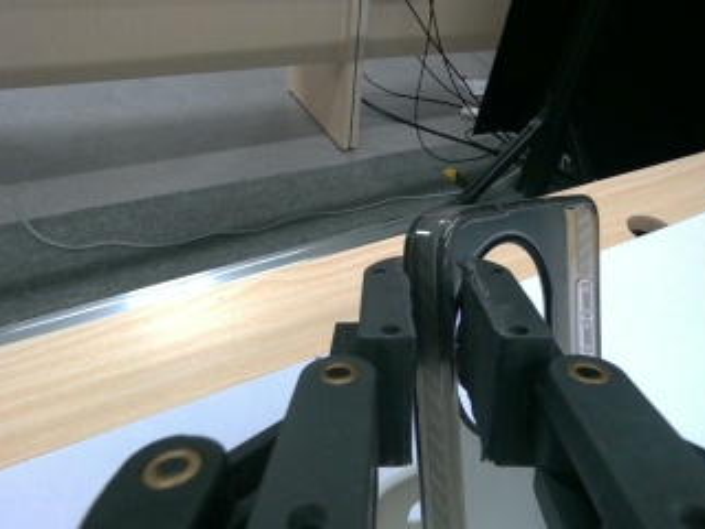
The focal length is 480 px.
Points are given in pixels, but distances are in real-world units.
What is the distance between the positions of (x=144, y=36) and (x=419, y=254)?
143.3 centimetres

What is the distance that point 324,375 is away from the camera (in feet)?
0.24

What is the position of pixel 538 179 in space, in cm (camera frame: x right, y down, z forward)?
(59.3, -26.9, 147.2)

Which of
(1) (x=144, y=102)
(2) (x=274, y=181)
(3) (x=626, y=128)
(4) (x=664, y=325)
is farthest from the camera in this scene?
(1) (x=144, y=102)

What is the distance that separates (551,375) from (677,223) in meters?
0.43

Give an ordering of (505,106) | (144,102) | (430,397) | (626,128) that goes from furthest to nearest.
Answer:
(144,102)
(505,106)
(626,128)
(430,397)

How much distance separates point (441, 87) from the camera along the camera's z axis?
7.272 ft

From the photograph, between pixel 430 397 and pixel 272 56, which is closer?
pixel 430 397

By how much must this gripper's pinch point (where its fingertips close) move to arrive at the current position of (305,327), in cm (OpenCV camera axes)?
(-5.1, 3.5, 21.6)

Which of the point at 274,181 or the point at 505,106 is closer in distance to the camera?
the point at 505,106

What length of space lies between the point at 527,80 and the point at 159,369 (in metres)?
1.39

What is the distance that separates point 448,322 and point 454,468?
1.28 inches

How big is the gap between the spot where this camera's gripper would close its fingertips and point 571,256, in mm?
51

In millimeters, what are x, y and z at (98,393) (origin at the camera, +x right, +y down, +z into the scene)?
(-144, 74, 286)

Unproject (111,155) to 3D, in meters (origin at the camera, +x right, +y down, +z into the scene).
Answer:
(-0.801, -0.365, 1.670)

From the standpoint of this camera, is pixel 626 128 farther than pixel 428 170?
No

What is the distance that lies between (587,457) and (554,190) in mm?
1592

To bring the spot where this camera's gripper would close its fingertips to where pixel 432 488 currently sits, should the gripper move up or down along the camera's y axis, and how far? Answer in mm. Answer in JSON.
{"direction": "down", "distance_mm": 43}

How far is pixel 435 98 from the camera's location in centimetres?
212.3

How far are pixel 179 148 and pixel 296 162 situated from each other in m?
0.41

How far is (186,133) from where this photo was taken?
1.80m

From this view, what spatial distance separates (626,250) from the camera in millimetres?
374

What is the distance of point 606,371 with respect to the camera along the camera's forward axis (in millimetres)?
69

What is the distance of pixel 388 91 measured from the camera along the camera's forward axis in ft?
7.03

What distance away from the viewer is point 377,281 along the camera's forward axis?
0.10m

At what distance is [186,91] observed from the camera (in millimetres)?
2062

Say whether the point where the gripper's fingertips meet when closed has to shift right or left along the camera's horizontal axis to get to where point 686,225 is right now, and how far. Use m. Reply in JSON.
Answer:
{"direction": "right", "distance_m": 0.282}
